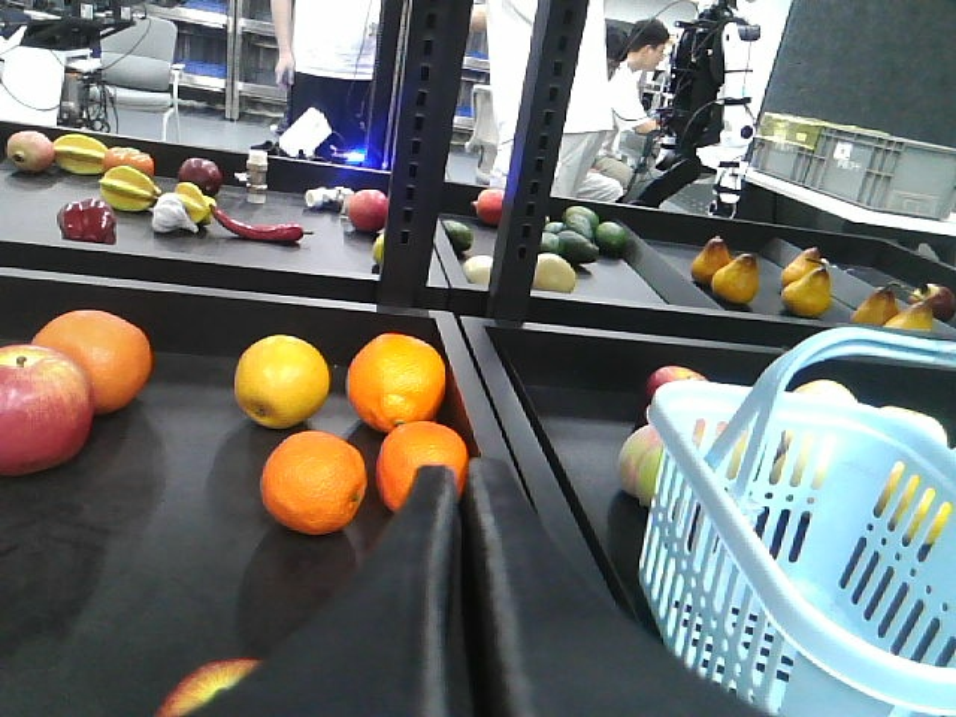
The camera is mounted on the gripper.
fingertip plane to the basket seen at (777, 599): 15.5cm
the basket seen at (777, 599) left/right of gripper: right
